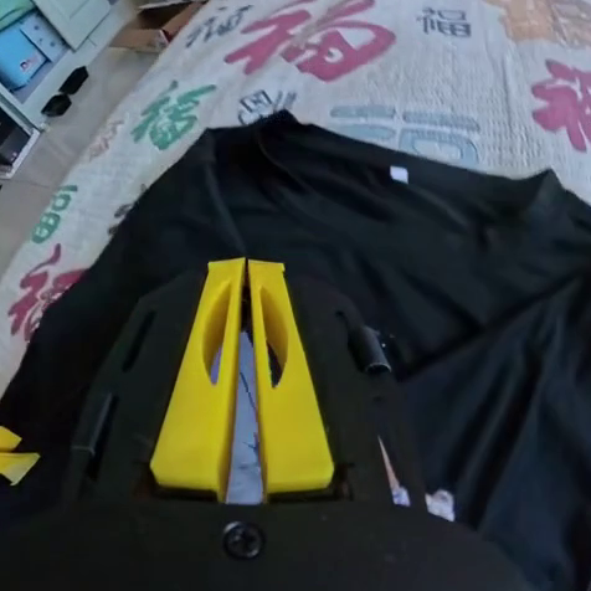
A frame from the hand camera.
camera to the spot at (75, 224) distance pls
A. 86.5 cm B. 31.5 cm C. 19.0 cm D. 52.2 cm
B
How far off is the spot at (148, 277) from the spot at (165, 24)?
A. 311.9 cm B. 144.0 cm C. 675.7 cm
B
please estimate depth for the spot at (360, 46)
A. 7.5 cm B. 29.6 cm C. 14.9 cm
B
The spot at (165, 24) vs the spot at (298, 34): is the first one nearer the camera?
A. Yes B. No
B
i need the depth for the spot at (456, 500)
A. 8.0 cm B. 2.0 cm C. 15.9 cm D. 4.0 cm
C
